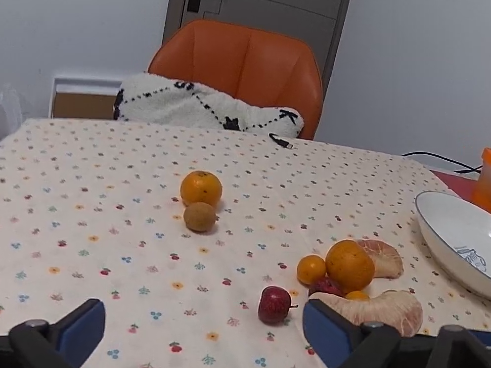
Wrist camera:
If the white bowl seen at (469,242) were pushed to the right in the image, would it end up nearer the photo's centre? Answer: No
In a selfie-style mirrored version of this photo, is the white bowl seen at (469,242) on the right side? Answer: No
